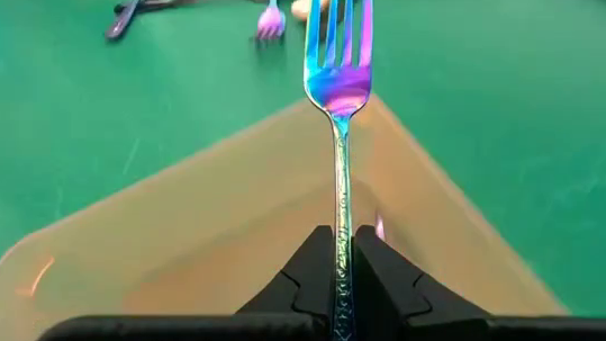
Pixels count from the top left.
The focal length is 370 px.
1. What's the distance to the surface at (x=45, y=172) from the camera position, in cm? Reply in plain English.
The camera sees the surface at (x=45, y=172) at a depth of 27 cm.
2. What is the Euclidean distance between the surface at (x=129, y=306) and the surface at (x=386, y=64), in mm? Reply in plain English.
Between the surface at (x=129, y=306) and the surface at (x=386, y=64), the distance is 236 mm.
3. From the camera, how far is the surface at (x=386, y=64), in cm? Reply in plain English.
The surface at (x=386, y=64) lies at roughly 28 cm from the camera.
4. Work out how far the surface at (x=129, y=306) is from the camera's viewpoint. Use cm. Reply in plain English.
The surface at (x=129, y=306) sits 21 cm from the camera.
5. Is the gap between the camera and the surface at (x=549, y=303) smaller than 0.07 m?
nope
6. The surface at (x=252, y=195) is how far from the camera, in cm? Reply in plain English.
The surface at (x=252, y=195) sits 23 cm from the camera.
